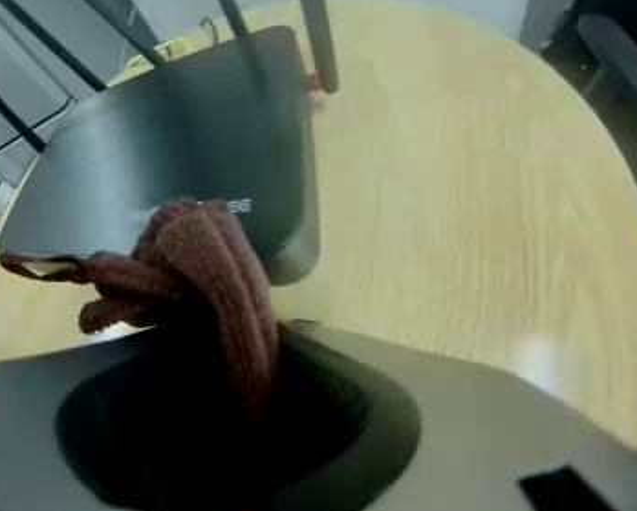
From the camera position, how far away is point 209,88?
137 millimetres

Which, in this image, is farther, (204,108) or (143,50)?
(143,50)

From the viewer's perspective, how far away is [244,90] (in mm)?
131

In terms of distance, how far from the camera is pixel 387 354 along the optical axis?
81 millimetres

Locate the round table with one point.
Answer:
[480,195]

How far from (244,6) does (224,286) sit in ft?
2.055

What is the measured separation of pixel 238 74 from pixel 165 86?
0.063 metres

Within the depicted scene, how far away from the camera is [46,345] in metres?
0.134

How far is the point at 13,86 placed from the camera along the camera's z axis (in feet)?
0.822

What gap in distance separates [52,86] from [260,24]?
470 millimetres

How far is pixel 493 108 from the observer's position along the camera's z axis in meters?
0.151

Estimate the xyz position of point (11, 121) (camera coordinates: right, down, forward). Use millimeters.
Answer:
(-275, -106, 130)

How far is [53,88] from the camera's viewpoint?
12.21 inches

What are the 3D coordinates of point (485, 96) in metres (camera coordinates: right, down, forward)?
(0.115, -0.094, 0.155)

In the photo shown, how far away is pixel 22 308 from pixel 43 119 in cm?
51.1

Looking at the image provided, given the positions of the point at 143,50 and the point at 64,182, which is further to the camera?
the point at 143,50

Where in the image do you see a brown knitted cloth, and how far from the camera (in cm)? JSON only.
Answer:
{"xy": [196, 277], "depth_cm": 8.0}

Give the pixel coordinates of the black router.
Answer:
[178, 151]

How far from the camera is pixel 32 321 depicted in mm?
142
